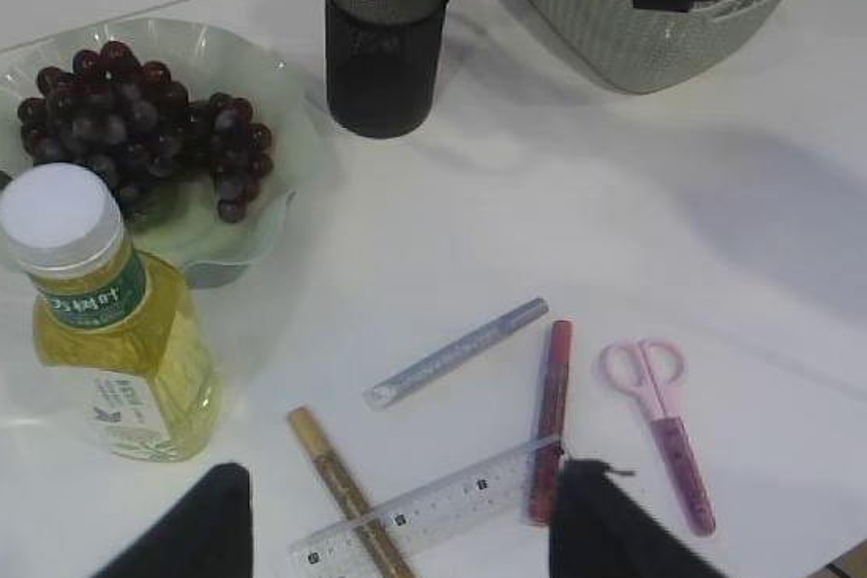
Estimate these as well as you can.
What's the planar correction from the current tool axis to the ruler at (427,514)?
You point straight at the ruler at (427,514) after moving 0.7 inches to the right and 7.5 inches down.

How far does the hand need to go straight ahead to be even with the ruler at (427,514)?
Only counting the approach direction, the ruler at (427,514) is forward of the fingertip plane by 10.4 inches.

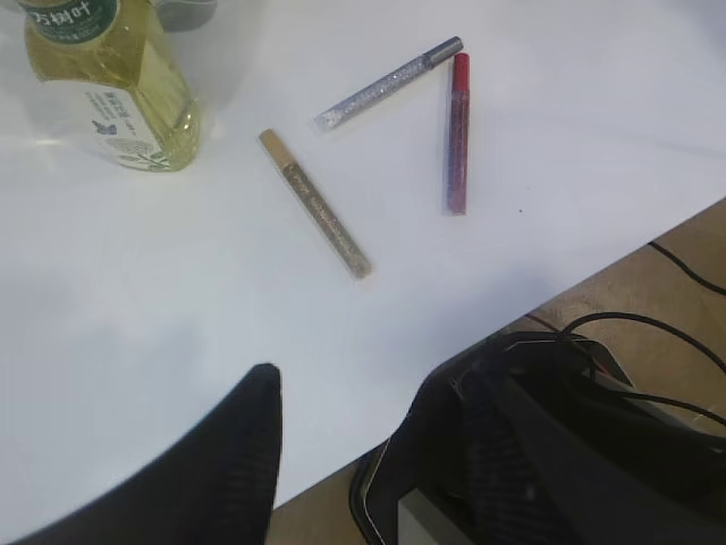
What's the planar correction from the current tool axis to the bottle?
You point straight at the bottle after moving 5.2 inches to the left and 2.0 inches up.

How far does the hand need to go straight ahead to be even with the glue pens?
Only counting the approach direction, the glue pens is forward of the fingertip plane by 11.4 inches.

